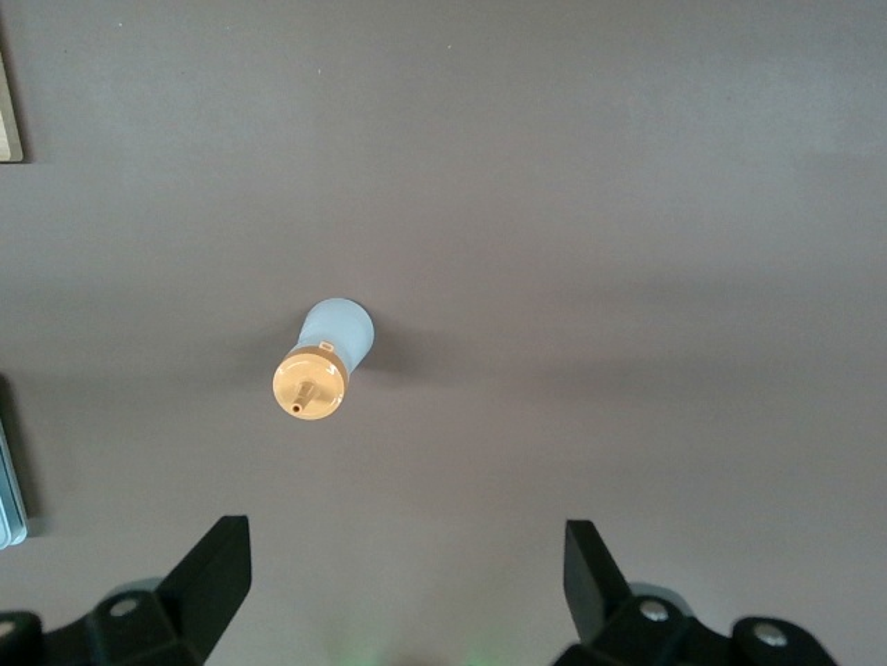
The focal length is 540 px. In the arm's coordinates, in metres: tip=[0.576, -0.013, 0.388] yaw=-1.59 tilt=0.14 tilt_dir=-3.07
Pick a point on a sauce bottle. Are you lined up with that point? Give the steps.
Sauce bottle: pixel (326, 362)
Going straight down, the gripper lands at: (427, 296)
Error right in the image ≈ -0.072 m
Error up in the image ≈ -0.019 m
Image right, in the arm's axes = (cos(yaw), sin(yaw)) = (cos(-1.59), sin(-1.59)) = (-0.019, -1.000)
Image up, in the arm's axes = (-sin(yaw), cos(yaw)) = (1.000, -0.019)
Move = error right × image right + error up × image up = -0.072 × (-0.019, -1.000) + (-0.019) × (1.000, -0.019) = (-0.018, 0.072) m
New position = tip + move = (0.576, -0.013) + (-0.018, 0.072) = (0.558, 0.059) m
Length of the move = √((-0.018)² + 0.072²) = 0.074 m
Lined up (within 0.02 m)? 0.074 ≥ 0.02, so no
